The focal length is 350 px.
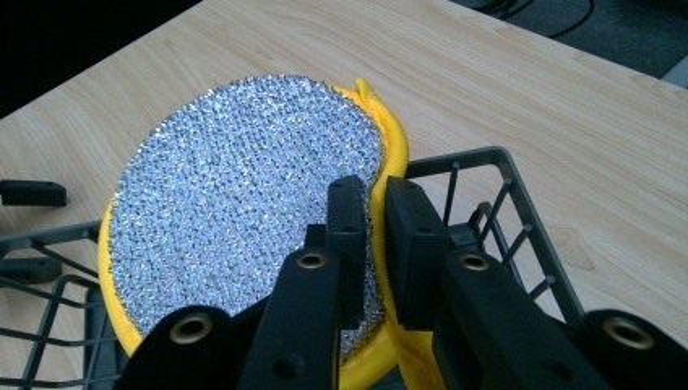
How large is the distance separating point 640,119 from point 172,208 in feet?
1.045

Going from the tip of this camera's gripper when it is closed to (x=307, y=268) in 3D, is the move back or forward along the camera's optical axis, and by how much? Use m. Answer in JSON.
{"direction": "back", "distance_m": 0.043}

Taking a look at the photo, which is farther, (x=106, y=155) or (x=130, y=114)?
(x=130, y=114)

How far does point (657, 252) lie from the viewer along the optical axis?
0.209 metres

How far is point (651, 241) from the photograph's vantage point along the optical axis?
0.213m

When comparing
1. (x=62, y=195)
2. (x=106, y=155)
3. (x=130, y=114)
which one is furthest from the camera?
(x=130, y=114)

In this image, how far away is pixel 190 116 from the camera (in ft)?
0.493

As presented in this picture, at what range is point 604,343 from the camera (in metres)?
0.053

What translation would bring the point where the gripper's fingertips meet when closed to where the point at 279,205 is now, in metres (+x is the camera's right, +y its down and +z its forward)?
(-0.031, -0.003, 0.009)

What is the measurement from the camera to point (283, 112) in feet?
0.462

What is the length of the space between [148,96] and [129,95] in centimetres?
2.6

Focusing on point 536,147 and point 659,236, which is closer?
point 659,236

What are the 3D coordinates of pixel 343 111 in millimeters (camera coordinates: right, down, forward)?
(0, -32, 136)

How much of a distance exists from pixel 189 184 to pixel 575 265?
0.717 ft

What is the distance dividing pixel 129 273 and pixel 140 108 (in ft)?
0.953

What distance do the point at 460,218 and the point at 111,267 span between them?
199mm

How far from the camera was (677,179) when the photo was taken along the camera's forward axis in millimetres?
232

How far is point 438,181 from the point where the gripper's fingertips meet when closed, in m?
0.158

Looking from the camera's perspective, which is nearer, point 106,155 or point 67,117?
point 106,155

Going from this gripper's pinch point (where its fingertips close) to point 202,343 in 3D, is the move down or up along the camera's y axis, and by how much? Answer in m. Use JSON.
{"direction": "down", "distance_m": 0.016}

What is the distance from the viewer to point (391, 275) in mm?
91

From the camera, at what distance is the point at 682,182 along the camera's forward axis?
0.230 meters

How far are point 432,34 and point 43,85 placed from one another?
1.781ft

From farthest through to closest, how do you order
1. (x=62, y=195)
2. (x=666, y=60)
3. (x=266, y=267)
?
(x=666, y=60) → (x=62, y=195) → (x=266, y=267)

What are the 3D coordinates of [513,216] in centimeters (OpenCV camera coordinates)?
(11.3, 1.5, 23.4)

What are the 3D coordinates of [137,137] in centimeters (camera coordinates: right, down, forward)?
(-19.4, -5.4, 33.0)

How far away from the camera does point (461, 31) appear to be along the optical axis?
0.343 meters
